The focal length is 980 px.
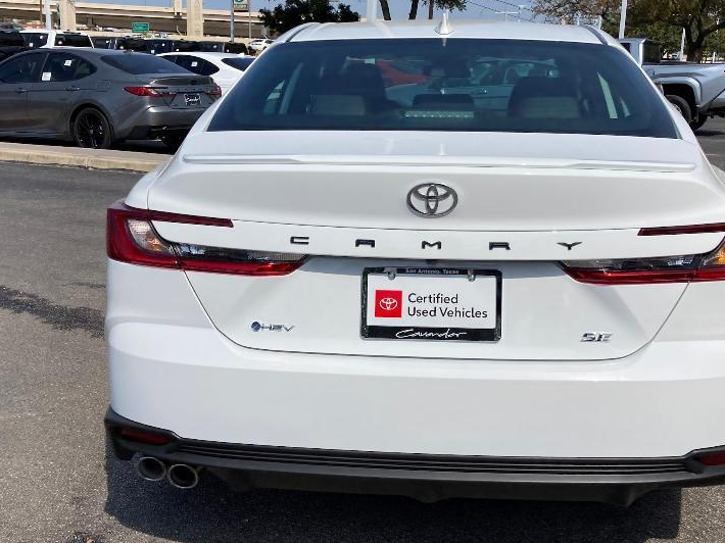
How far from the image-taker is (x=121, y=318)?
2858 millimetres

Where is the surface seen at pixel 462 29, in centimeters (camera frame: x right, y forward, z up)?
(42, 409, 102)

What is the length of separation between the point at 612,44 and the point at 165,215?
2132mm

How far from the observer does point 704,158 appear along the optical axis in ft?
9.51

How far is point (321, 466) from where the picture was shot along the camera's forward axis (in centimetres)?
273

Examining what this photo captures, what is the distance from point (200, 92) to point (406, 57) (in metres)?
10.3

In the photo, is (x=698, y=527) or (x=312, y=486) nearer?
(x=312, y=486)

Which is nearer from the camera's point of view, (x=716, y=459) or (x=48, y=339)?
(x=716, y=459)

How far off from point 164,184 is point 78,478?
1463 millimetres

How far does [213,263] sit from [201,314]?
15 centimetres

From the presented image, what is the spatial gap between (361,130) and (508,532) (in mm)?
1426

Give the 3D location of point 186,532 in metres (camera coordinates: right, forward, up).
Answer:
(-0.59, 3.31, -0.87)

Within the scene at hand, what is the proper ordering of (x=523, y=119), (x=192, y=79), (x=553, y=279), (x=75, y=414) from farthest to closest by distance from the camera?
(x=192, y=79), (x=75, y=414), (x=523, y=119), (x=553, y=279)

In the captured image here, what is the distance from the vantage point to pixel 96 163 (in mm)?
12160

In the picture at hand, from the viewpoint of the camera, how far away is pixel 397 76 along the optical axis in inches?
148

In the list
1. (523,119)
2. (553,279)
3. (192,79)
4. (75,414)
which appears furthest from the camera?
(192,79)

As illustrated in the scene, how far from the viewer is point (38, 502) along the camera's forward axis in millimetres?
3522

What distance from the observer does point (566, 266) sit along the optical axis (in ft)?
8.51

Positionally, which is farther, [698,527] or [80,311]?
[80,311]

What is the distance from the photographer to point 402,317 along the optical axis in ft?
8.69

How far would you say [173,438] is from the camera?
282cm

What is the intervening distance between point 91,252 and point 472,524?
15.9 feet

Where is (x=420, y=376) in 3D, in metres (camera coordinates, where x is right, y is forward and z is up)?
(0.15, 2.62, -0.28)
